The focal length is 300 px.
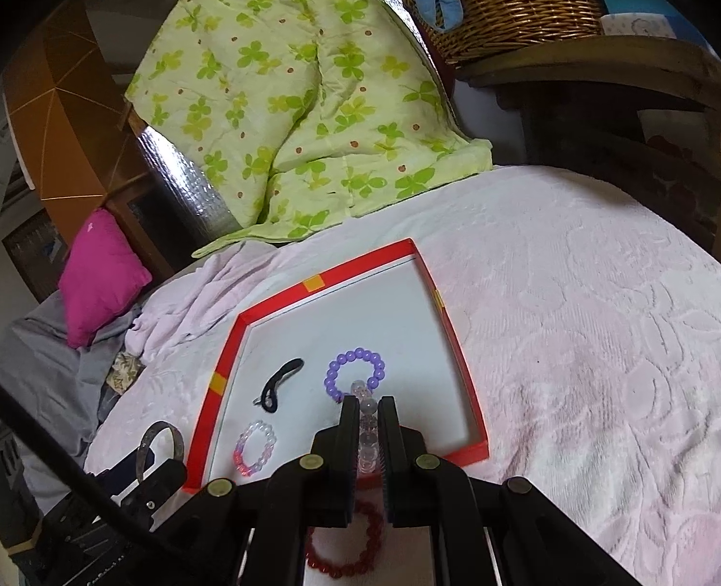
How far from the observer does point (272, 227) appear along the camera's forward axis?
71.8 centimetres

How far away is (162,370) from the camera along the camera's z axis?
19.43 inches

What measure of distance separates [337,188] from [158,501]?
716mm

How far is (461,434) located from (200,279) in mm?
580

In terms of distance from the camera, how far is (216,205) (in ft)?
3.059

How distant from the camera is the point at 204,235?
101.5cm

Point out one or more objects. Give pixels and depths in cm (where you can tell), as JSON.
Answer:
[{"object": "dark red bead bracelet", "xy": [345, 542]}, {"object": "pink-and-clear bead bracelet", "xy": [256, 448]}, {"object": "pale pink bead bracelet", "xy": [367, 421]}, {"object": "purple bead bracelet", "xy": [355, 368]}, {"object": "black hair clip", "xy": [273, 381], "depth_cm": 27.7}, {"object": "red-rimmed tray", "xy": [360, 269], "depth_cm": 37.6}]

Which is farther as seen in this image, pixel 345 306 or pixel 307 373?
pixel 345 306

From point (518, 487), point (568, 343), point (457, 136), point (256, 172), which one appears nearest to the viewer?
point (518, 487)

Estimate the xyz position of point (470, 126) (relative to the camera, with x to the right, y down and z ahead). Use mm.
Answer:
(345, -548, 801)

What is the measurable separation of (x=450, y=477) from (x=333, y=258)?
445 millimetres

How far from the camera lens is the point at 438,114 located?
702 millimetres

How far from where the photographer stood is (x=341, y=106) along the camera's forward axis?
2.390ft

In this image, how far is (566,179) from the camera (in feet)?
1.317

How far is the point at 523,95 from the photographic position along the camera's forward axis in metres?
0.698

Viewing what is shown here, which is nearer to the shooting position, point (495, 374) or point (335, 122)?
point (495, 374)

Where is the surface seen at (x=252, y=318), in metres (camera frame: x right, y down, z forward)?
(-0.157, 0.035, 0.410)

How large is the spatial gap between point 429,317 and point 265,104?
77.0cm
